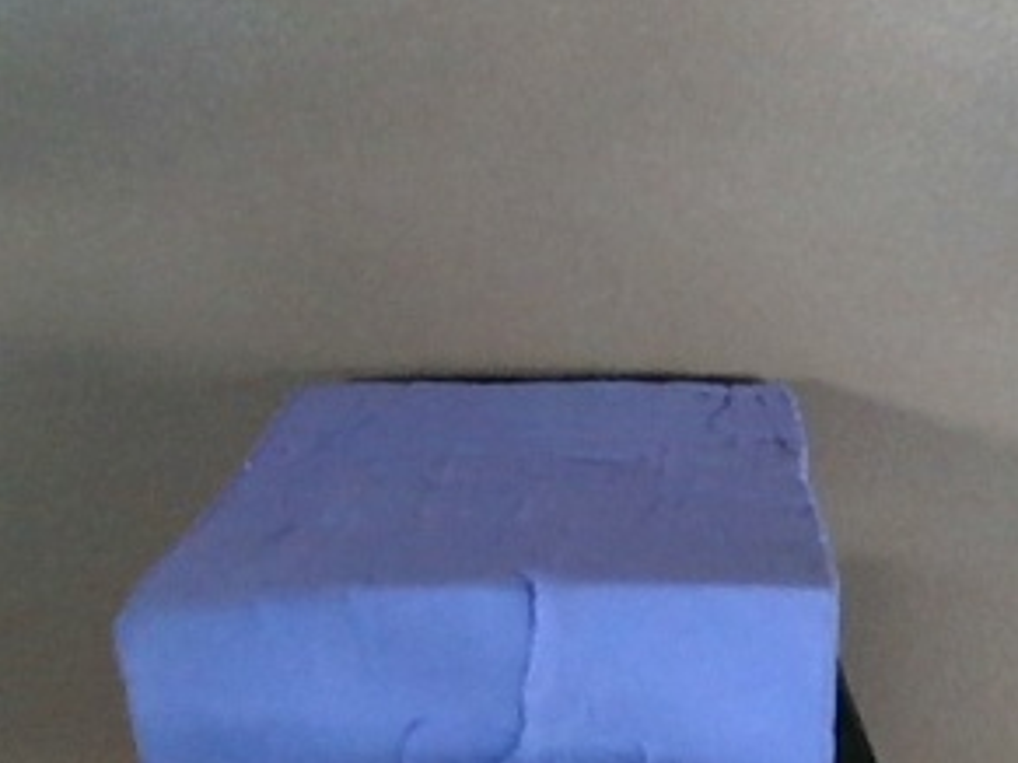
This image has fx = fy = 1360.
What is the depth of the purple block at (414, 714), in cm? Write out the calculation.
Actual span ≈ 5.7 cm
Opposite edges: (134, 714), (830, 714)
Span in the image = 830 - 134 = 696 px
Depth = focal length · actual span / span in the image = 1360 · 5.7 / 696 = 11.1 cm
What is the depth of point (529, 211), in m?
0.171
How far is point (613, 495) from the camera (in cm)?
12.8
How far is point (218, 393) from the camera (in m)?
0.179
